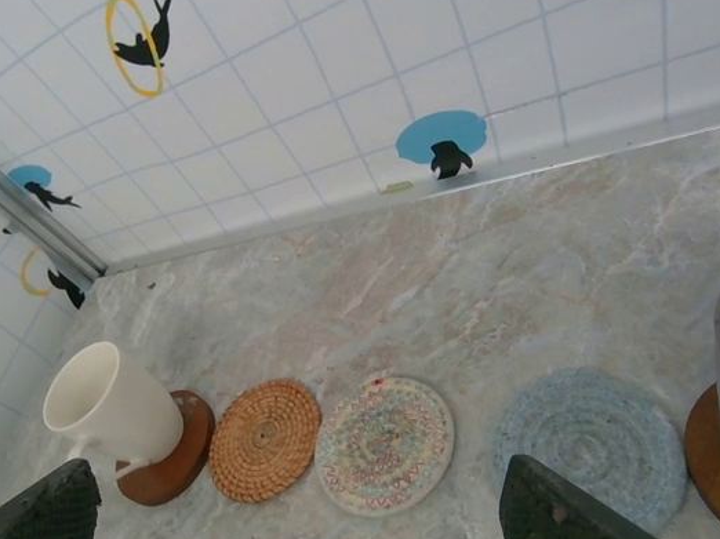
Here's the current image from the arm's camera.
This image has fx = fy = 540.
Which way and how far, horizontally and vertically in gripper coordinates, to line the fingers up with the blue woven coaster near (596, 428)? 18.0 centimetres right, 14.1 centimetres down
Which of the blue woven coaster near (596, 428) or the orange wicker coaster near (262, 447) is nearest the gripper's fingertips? the blue woven coaster
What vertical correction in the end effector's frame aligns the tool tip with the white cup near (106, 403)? 18.7 centimetres down
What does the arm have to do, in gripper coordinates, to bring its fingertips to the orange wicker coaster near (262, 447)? 2.6 centimetres left, 23.8 centimetres down, 27.3 centimetres forward
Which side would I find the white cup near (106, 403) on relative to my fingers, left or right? left
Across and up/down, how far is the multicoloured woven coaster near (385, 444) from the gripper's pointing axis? 6.5 centimetres right, 19.6 centimetres down
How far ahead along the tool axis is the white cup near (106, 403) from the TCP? 26.3 centimetres
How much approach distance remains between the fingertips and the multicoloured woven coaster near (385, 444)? 23.0 centimetres
